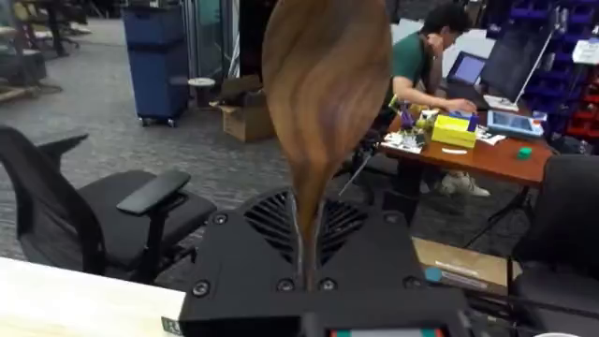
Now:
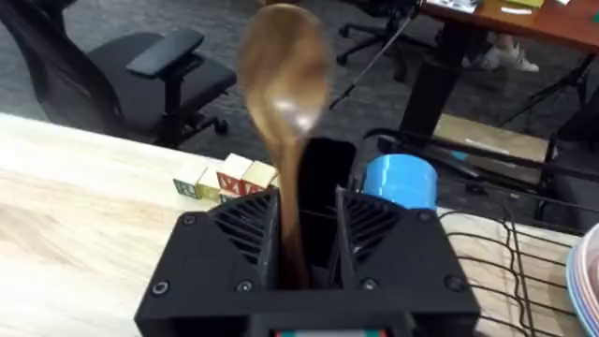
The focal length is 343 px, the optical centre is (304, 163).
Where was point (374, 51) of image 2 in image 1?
[344, 180]
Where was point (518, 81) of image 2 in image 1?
[475, 204]
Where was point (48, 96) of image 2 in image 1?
[29, 233]
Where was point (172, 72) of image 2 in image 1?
[159, 209]
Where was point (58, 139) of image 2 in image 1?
[54, 281]
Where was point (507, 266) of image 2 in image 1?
out of view
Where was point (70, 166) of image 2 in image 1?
[63, 307]
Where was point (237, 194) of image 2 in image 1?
hidden
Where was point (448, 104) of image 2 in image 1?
[416, 227]
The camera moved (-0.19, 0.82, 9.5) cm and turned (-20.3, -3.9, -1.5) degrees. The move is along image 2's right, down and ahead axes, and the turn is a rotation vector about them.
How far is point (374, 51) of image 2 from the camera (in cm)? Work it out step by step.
Same point in image 1: (344, 180)
Lens distortion: small
With the camera's turn undone = (344, 180) rotated by (20.3, 3.9, 1.5) degrees = (372, 56)
Shift in y = 56 - 51 = 5 px, too small to triangulate
Depth ~ 241.6 cm
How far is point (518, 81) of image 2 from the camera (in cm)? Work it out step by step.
Same point in image 1: (475, 204)
Lens distortion: small
With the camera's turn undone = (475, 204) rotated by (20.3, 3.9, 1.5) degrees = (509, 85)
Shift in x = 509 - 518 = -9 px, too small to triangulate
Depth ~ 226.6 cm
